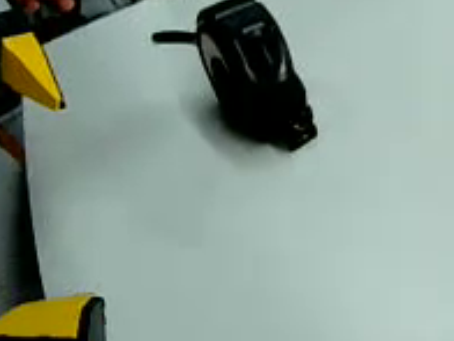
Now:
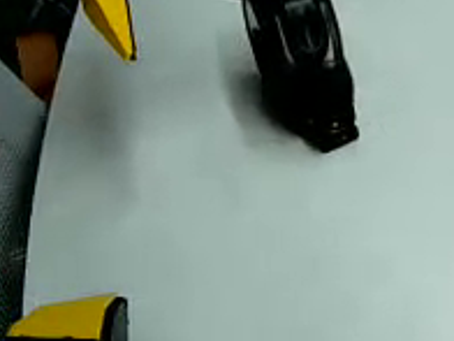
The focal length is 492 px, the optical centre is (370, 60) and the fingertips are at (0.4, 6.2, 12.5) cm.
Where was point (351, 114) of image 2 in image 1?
[309, 116]
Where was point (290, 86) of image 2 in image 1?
[252, 102]
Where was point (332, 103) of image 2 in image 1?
[291, 110]
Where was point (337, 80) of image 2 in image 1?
[291, 90]
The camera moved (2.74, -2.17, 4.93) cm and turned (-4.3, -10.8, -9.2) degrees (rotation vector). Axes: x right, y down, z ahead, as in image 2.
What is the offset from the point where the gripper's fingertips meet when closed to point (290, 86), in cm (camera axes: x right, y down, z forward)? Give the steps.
In image 1: (252, 102)
Lens distortion: small
Corrected for the turn = (252, 102) rotated by (4.3, 10.8, 9.2) degrees = (345, 53)
Shift in x = 345 - 290 = 55 px
Pixels from centre = 345 - 370 = -25 px
Depth = (focal length × move right - pixels from centre × move ahead) / shift = (492 × 2.74 - (-25) × 4.93) / 55 = (1348.08 - (-123.25)) / 55 = 1471.33 / 55 = 26.8 cm
Right of the camera = (x - centre x) × depth / focal length = (290 - 370) × 26.8 / 492 = -4.4 cm
Down from the camera = (y - centre y) × depth / focal length = (86 - 60) × 26.8 / 492 = 1.4 cm
Offset = (right, down, depth) - fingertips = (-4.4, 1.4, 26.8) - (0.4, 6.2, 12.5) = (-4.8, -4.8, 14.3) cm
Would closing now pinch that exact spot? no
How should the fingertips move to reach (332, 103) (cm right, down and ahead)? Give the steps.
In image 1: (291, 110)
Lens distortion: small
Corrected for the turn = (291, 110) rotated by (4.3, 10.8, 9.2) degrees = (380, 67)
Shift in x = 380 - 332 = 48 px
Pixels from centre = 380 - 370 = 10 px
Depth = (focal length × move right - pixels from centre × move ahead) / shift = (492 × 2.74 - 10 × 4.93) / 48 = (1348.08 - 49.3) / 48 = 1298.78 / 48 = 27.1 cm
Right of the camera = (x - centre x) × depth / focal length = (332 - 370) × 27.1 / 492 = -2.1 cm
Down from the camera = (y - centre y) × depth / focal length = (103 - 60) × 27.1 / 492 = 2.4 cm
Offset = (right, down, depth) - fingertips = (-2.1, 2.4, 27.1) - (0.4, 6.2, 12.5) = (-2.5, -3.8, 14.6) cm
Would closing now pinch that exact spot? no
